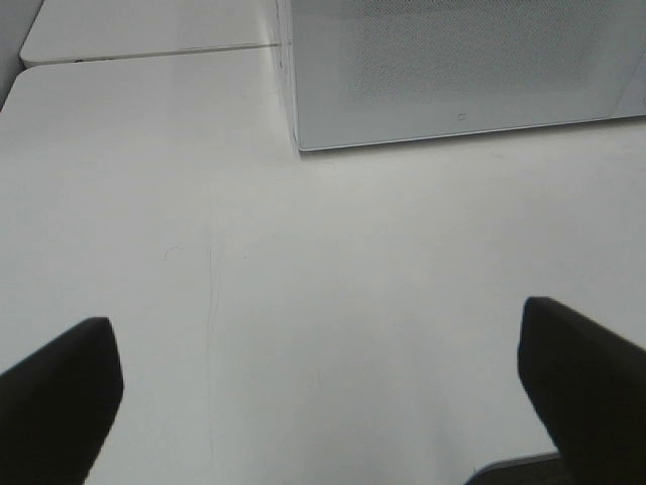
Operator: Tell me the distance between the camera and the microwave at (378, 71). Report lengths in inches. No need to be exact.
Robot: 18 inches.
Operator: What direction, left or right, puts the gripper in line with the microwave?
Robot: Right.
